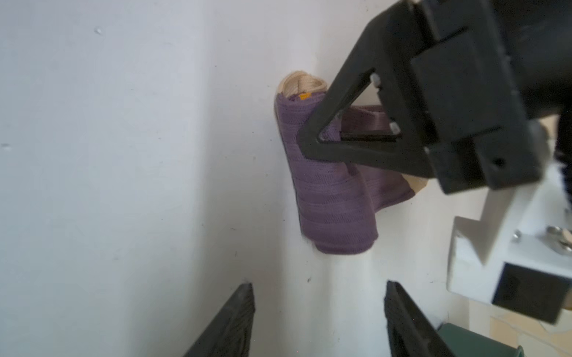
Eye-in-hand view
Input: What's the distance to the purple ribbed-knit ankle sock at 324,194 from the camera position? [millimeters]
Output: 152 millimeters
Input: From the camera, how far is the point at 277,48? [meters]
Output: 0.16 meters
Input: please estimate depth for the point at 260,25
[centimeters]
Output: 15 centimeters
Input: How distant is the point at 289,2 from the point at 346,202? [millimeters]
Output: 132 millimeters
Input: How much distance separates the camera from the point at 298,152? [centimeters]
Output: 16 centimeters
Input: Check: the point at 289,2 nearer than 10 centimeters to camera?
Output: no
